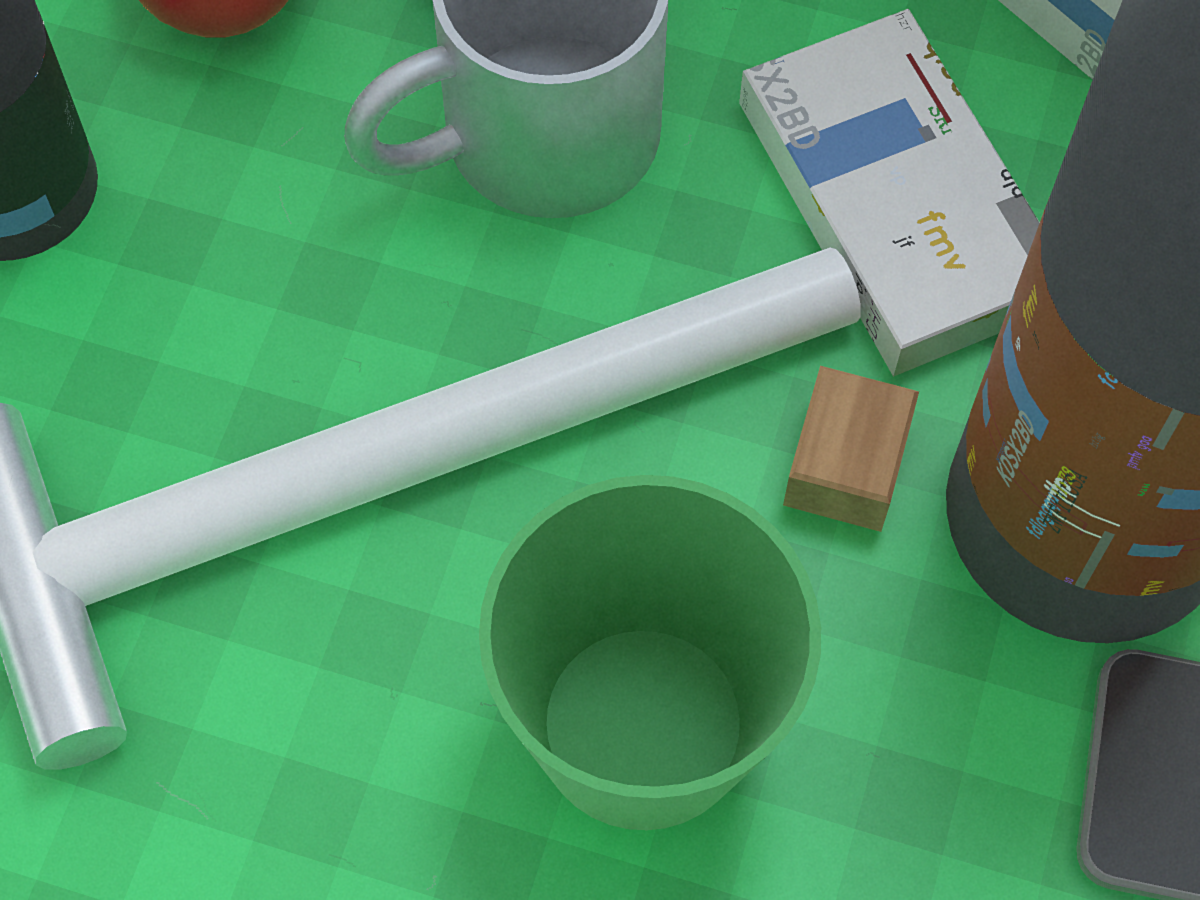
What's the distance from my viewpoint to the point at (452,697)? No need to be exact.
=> Around 65 centimeters.
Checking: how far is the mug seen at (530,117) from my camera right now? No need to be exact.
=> Around 67 centimeters.
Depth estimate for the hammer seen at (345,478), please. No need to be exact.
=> Around 65 centimeters.
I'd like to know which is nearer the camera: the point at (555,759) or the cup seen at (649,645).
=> The point at (555,759).
